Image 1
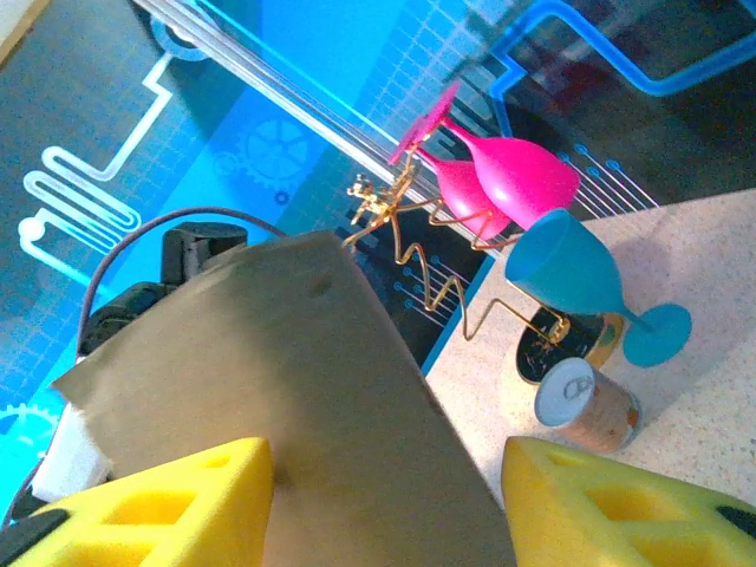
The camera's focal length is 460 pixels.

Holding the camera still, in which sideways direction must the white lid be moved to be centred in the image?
left
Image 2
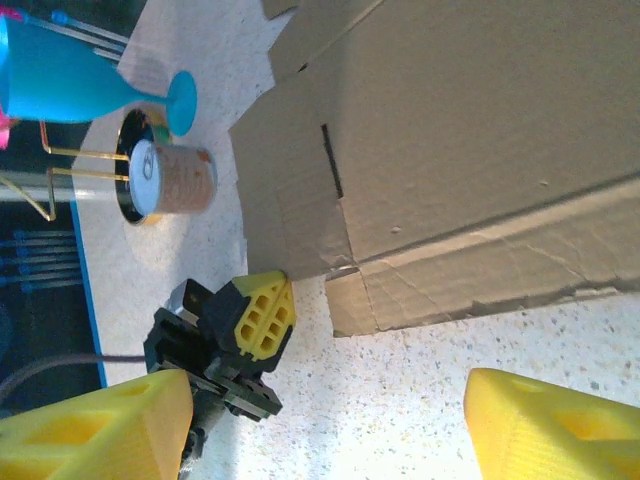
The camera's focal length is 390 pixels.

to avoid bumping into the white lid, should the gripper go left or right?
right
